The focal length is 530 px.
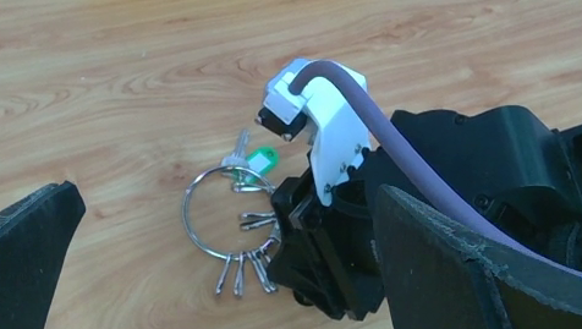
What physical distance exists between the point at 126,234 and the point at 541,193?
31.0 cm

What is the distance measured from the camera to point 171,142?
462mm

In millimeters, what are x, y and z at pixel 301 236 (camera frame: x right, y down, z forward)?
(5, 43, 328)

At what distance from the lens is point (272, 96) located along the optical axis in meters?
0.29

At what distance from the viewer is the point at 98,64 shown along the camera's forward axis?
0.48 meters

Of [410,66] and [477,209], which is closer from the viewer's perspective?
[477,209]

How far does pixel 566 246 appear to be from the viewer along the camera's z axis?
8.34 inches

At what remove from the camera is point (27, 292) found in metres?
0.11

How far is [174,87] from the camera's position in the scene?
49.1cm

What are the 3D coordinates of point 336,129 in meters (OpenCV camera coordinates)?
(0.024, -0.020, 0.297)

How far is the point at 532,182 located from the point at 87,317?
0.31m

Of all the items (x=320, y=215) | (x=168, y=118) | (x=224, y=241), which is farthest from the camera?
(x=168, y=118)

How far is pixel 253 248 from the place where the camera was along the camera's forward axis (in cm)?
43.2

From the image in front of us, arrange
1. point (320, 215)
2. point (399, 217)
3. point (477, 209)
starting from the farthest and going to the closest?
point (320, 215) → point (477, 209) → point (399, 217)

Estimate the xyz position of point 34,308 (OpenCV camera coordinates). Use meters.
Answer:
(-0.058, 0.033, 0.116)

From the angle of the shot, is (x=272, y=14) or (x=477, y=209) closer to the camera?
(x=477, y=209)

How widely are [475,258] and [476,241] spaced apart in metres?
0.01

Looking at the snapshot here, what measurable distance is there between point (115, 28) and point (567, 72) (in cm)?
50.2

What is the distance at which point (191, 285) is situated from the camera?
0.41m

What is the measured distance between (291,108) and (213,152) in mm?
198

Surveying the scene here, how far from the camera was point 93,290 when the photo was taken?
386 millimetres

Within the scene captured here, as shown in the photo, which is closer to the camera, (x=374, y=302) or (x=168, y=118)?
(x=374, y=302)
